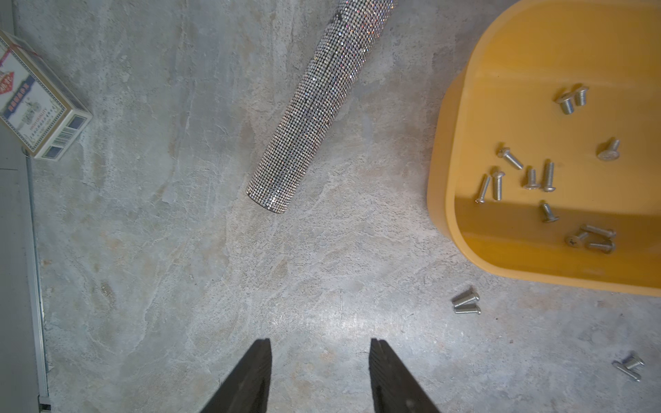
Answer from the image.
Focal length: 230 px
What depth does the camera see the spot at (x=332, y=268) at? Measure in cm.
Around 22.6 cm.
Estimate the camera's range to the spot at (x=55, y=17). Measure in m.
Around 0.211 m.
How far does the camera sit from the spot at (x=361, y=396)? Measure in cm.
Around 23.9 cm.
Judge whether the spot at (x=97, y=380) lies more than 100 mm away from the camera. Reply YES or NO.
YES.
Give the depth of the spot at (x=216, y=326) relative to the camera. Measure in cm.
Around 23.8 cm.
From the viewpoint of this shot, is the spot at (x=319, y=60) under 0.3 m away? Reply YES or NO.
YES.
